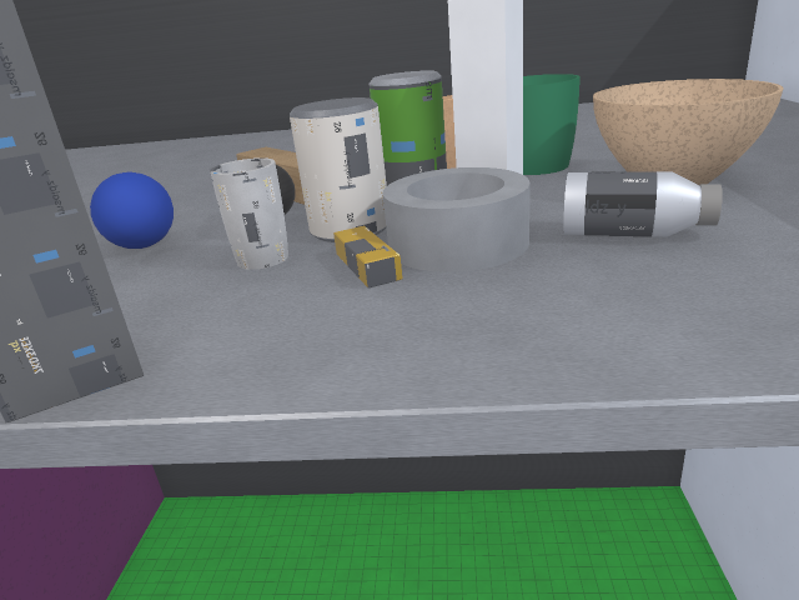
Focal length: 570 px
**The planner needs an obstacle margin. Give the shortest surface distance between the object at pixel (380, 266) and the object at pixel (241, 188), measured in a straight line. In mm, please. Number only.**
40

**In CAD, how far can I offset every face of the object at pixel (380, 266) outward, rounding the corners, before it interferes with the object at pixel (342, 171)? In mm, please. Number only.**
18

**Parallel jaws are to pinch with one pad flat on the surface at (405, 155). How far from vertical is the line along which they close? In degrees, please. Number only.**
90

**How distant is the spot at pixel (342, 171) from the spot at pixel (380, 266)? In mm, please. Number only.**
107

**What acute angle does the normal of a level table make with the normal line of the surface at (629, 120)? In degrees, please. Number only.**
78

